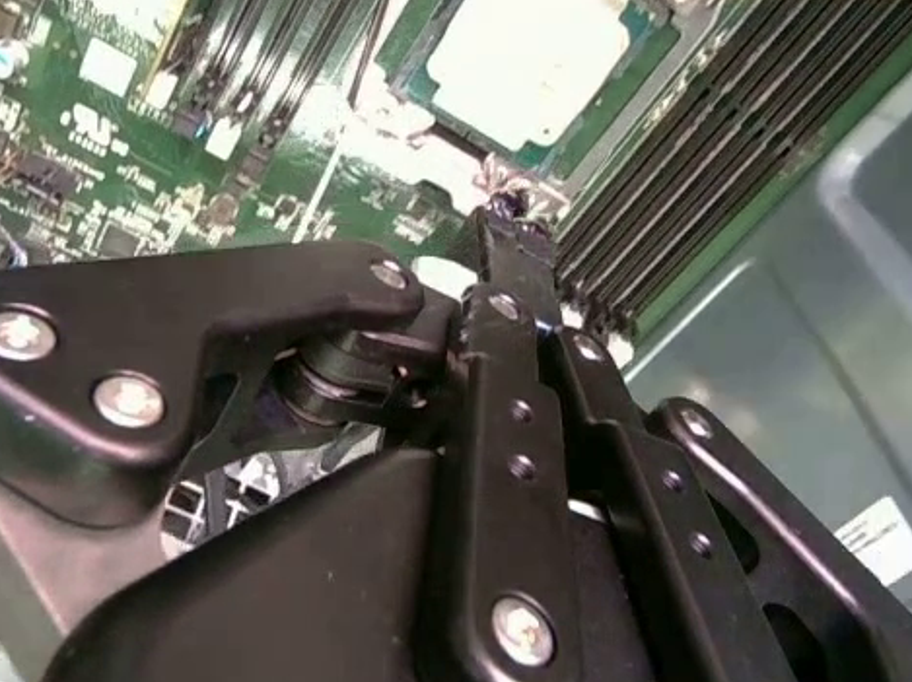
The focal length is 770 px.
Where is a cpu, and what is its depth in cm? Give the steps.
Location: (533, 22)
Endpoints: (462, 5), (594, 95)
Size in the image = √((594 − 462)² + (95 − 5)²) = 160 px
Actual size ≈ 4.2 cm
Distance from the camera = focal length × actual size / size in the image = 770 × 4.2 / 160 = 20.2 cm
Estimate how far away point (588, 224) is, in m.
0.234
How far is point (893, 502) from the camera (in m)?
0.154
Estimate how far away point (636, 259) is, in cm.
24.0
